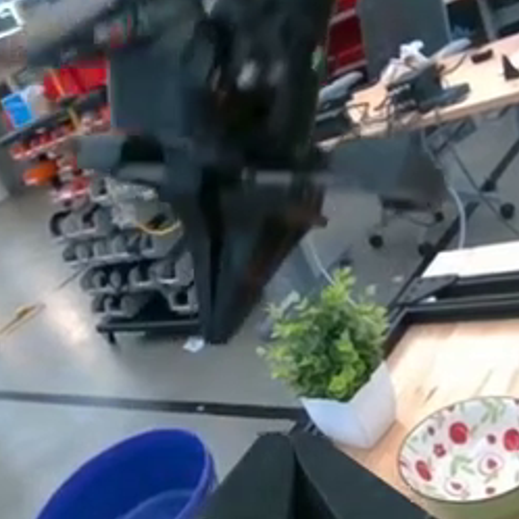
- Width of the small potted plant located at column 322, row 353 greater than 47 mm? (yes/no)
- yes
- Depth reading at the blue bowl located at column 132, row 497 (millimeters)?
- 442 mm
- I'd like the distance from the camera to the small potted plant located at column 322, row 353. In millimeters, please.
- 616 mm
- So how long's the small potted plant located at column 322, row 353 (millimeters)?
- 153 mm
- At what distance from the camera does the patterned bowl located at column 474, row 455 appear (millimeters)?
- 569 mm
